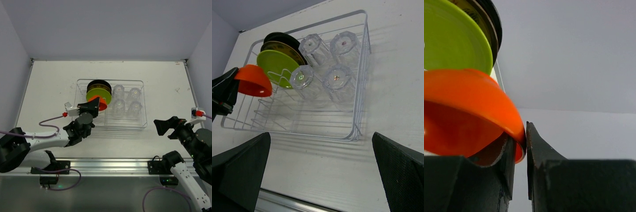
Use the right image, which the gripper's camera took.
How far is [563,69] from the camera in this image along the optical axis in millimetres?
704

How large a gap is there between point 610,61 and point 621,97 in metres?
0.231

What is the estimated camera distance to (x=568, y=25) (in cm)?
55.5

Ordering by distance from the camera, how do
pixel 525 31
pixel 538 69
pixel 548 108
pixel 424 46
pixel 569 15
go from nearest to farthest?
pixel 424 46
pixel 569 15
pixel 525 31
pixel 538 69
pixel 548 108

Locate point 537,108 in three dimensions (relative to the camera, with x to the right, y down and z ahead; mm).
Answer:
(42, 13, 939)

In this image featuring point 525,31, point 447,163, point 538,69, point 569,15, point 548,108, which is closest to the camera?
point 447,163

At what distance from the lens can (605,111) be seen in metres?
0.895

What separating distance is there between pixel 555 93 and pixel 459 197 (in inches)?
31.88

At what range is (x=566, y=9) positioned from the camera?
51.5cm

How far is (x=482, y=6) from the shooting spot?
204mm

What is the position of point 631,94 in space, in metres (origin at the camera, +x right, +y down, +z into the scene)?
(0.457, -0.051, 0.773)

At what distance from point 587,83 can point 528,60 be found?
0.912 ft

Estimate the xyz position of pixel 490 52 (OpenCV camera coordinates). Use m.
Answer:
(-0.047, -0.065, 0.207)

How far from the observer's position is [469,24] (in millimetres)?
176

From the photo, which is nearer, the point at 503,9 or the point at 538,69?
the point at 503,9

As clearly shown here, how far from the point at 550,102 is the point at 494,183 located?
83.4cm

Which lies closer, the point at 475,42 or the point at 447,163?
the point at 447,163

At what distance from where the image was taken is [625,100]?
81.1 centimetres

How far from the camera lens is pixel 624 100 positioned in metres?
0.809

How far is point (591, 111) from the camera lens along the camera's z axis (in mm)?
903

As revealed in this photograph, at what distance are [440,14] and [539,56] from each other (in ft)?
1.724

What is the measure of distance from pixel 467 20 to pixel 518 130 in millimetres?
129

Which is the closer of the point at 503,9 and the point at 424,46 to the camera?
the point at 424,46
